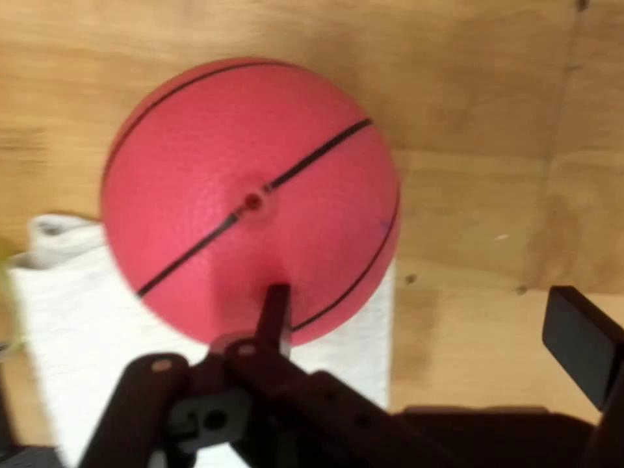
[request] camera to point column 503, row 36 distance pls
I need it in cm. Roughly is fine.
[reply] 22 centimeters
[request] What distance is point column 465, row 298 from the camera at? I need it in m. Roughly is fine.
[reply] 0.28 meters
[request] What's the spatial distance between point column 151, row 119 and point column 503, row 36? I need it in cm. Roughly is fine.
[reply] 17 centimeters
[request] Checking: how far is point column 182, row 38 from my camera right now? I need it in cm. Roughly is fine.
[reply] 23 centimeters
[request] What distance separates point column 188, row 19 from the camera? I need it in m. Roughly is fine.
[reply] 0.23 meters
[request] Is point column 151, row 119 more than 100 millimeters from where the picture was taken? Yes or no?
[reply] yes
